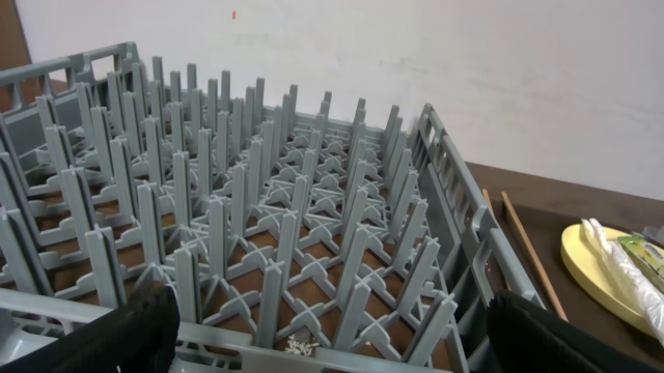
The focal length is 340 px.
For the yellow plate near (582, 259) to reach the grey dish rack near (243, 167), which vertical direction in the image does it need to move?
up
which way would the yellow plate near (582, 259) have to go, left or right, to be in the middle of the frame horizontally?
left
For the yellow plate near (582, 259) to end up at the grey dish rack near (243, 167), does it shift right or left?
left
